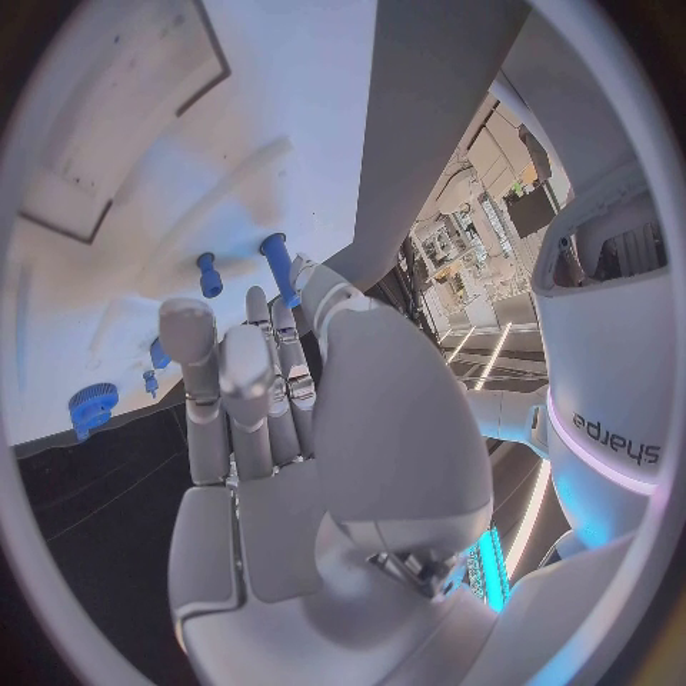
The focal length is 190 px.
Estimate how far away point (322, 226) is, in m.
0.17
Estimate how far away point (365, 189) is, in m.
0.16
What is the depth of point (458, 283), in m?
2.97
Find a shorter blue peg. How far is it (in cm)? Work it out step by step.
Position in the image: (209, 270)
Edges: (202, 255), (215, 296)
Apparent size = sqrt((215 - 202)^2 + (296 - 255)^2) = 43 px
Physical size: about 2.3 cm
Depth = focal length * physical size / apparent size = 190 * 2.3 / 43 = 10.2 cm
